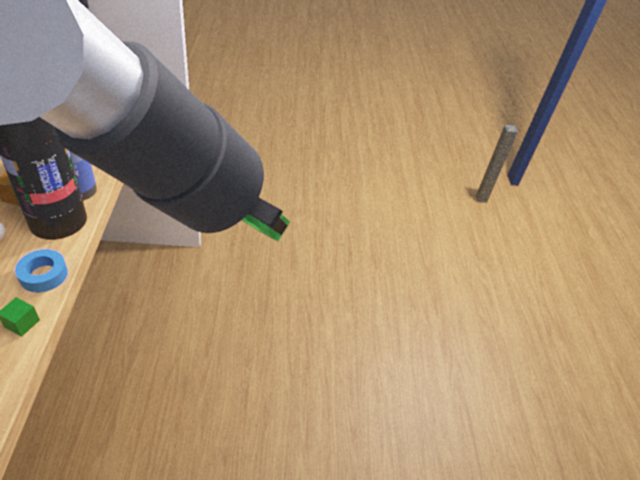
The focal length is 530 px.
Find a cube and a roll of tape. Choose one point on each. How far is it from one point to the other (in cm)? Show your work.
Cube: at (19, 316), depth ≈ 59.8 cm
Roll of tape: at (43, 279), depth ≈ 64.7 cm
Difference in the image plane ≈ 3.8 cm
Depth difference = 64.7 − 59.8 = 4.9 cm
Total distance = √(difference in the image plane² + depth difference²) = √(3.8² + 4.9²) = 6.2 cm
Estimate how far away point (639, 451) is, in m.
1.323
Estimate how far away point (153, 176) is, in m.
0.306
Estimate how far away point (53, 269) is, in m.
0.660
